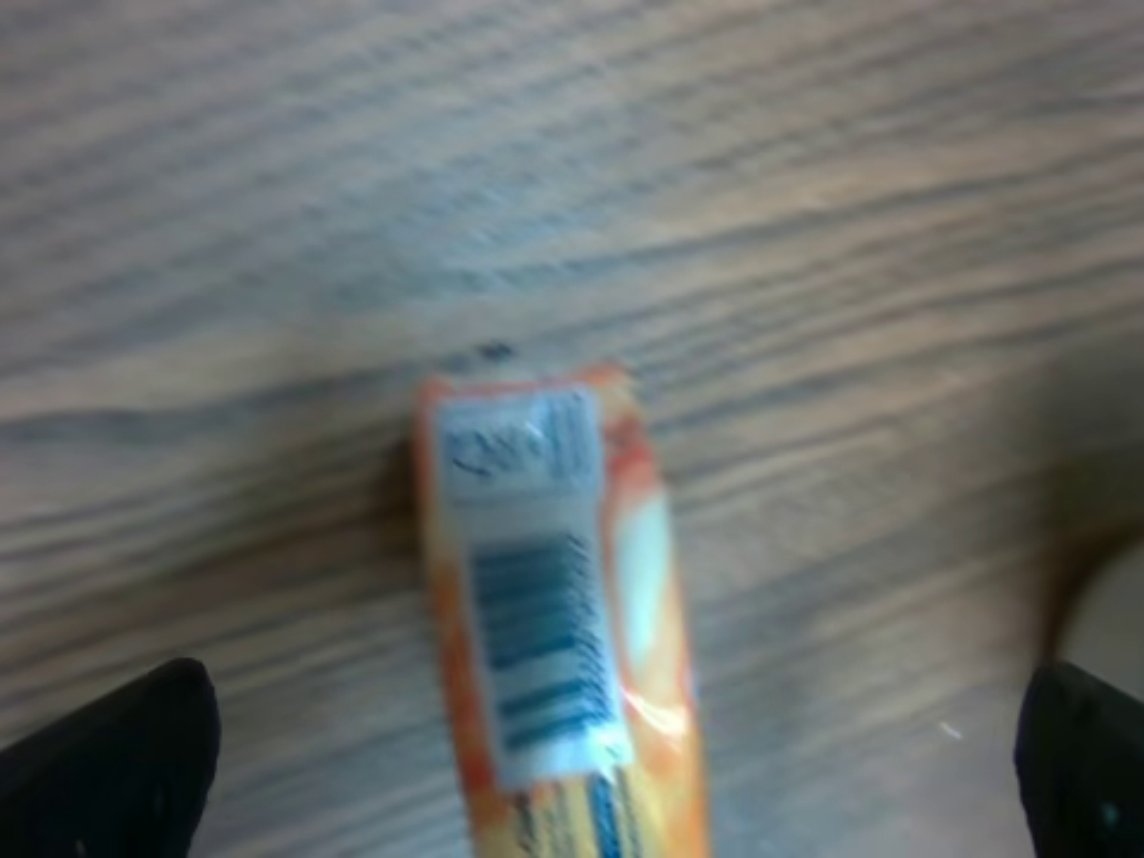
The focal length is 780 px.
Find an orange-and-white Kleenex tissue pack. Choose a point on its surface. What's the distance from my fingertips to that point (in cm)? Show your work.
Where the fingertips would meet: at (599, 705), depth ≈ 9.5 cm
Orange-and-white Kleenex tissue pack: at (544, 504), depth ≈ 8.5 cm
Forward = object depth - fingertip depth = 8.5 - 9.5 = -1.0 cm
Right of the fingertips ≈ -0.6 cm
Down from the fingertips ≈ -2.6 cm
Total distance = sqrt(forward^2 + right^2 + down^2) = sqrt((-1.0)^2 + (-0.6)^2 + (-2.6)^2) = 2.8 cm
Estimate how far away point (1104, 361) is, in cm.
16.4
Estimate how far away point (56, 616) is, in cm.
12.1
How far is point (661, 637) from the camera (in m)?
0.09
